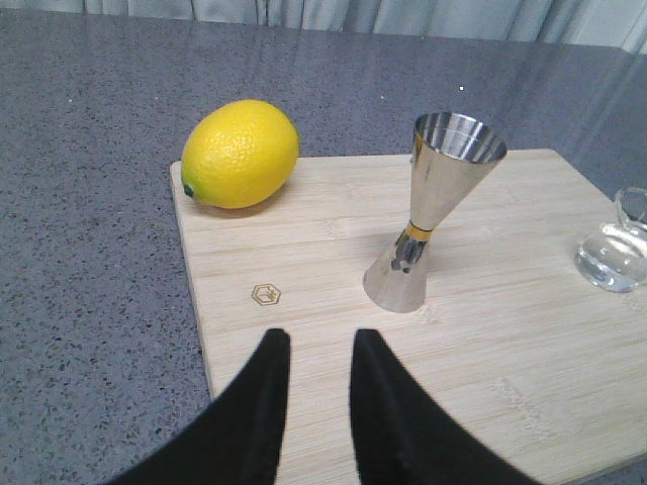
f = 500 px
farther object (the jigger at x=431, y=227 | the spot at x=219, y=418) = jigger at x=431, y=227
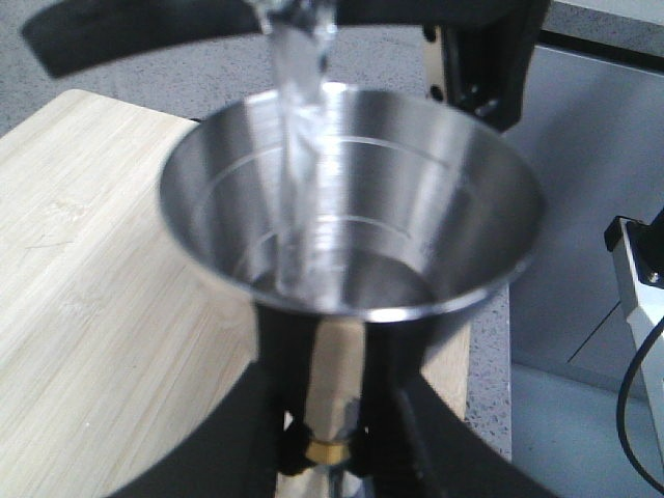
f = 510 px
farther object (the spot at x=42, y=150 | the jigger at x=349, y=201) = spot at x=42, y=150
